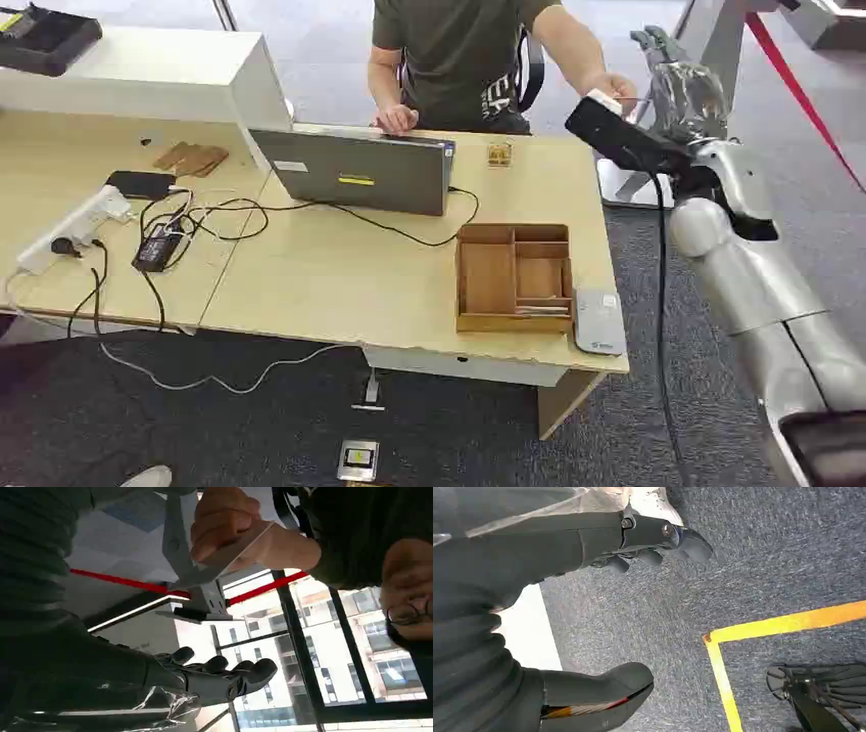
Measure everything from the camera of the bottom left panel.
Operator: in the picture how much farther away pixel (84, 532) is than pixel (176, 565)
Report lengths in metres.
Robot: 0.57m
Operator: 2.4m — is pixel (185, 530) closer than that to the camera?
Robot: Yes
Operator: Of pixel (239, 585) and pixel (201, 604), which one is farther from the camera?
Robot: Pixel (239, 585)
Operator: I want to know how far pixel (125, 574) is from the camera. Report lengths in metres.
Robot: 2.99m
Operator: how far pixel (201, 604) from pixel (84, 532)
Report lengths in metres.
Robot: 1.45m
